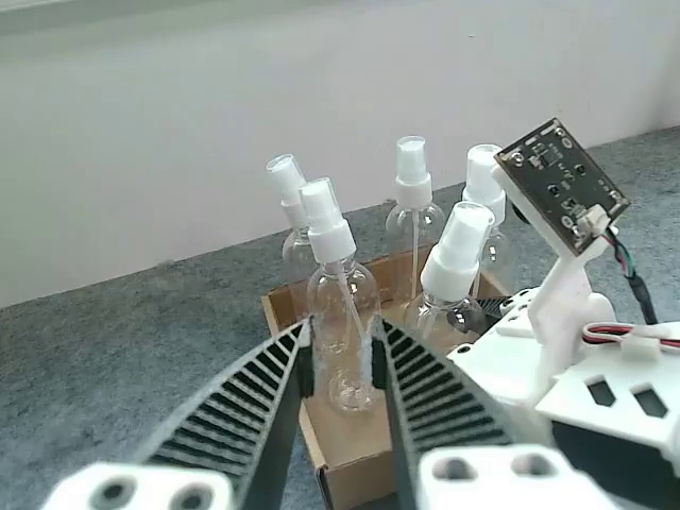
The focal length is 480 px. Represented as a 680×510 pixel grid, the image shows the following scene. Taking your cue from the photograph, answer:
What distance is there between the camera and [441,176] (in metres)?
0.526

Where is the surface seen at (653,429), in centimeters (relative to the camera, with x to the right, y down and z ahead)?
(9.1, 5.1, 13.9)

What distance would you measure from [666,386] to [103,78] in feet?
1.352

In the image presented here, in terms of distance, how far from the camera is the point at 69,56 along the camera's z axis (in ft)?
1.202

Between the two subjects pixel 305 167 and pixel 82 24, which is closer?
pixel 82 24

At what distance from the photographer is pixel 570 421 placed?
15.5cm

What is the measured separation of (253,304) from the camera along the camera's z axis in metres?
0.411

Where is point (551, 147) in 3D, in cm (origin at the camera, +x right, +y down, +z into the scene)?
(7.1, -3.6, 16.2)

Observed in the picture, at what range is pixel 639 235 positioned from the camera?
41.8 centimetres

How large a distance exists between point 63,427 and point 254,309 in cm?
15.7

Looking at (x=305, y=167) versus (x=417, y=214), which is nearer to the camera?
(x=417, y=214)

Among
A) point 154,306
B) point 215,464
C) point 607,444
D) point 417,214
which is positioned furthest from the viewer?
point 154,306

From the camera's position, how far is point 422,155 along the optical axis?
0.973 ft

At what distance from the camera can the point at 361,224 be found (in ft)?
1.636

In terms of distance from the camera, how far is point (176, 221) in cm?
46.0

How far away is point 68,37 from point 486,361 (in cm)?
37.2

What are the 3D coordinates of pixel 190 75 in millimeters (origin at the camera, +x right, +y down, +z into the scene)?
(-124, -148, 400)

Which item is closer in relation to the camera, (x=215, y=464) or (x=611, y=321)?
(x=215, y=464)

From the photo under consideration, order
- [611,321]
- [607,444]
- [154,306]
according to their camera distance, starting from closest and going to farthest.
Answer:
1. [607,444]
2. [611,321]
3. [154,306]

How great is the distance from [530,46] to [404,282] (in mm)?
292

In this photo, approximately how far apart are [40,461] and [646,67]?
674 mm

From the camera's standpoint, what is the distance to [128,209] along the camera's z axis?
0.441 metres

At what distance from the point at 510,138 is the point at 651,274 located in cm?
21.8
